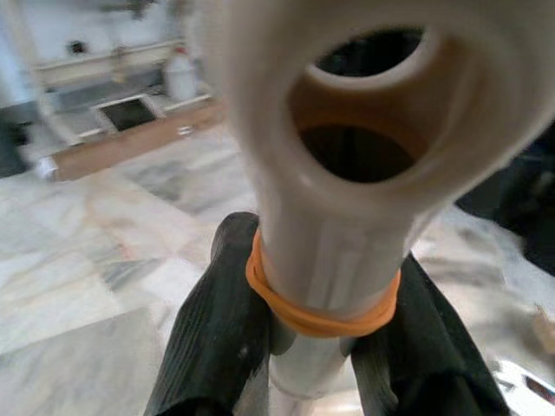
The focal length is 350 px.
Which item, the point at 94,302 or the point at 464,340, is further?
the point at 94,302

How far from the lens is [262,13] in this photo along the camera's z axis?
1.42 inches

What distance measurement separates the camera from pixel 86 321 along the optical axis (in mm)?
868

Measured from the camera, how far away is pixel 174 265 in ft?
3.317

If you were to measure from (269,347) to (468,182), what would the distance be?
0.141 ft

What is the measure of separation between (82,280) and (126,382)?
33.2cm

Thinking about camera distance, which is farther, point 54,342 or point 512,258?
point 512,258

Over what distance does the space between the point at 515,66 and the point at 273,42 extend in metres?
0.028

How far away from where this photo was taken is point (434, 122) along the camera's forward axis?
5.4 centimetres

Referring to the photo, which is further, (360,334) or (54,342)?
(54,342)

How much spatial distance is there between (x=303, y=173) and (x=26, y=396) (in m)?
0.976

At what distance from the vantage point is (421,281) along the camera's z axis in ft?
0.228

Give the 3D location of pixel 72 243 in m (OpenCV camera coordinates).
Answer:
(-0.629, 0.104, 1.057)

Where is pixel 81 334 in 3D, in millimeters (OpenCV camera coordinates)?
(-483, 302, 846)

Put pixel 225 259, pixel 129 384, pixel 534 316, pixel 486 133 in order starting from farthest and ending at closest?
pixel 534 316, pixel 129 384, pixel 225 259, pixel 486 133

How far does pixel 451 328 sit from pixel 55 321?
1.032 meters

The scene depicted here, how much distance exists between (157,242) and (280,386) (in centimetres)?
105.5

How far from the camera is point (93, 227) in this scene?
111.2 cm

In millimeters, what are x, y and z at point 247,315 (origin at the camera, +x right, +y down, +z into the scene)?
(-6, 18, 59)

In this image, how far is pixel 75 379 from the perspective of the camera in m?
0.776

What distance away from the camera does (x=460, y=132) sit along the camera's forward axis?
0.048 meters

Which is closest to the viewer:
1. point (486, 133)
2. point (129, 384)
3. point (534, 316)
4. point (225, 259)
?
point (486, 133)

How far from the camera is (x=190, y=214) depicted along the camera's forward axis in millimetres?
1180
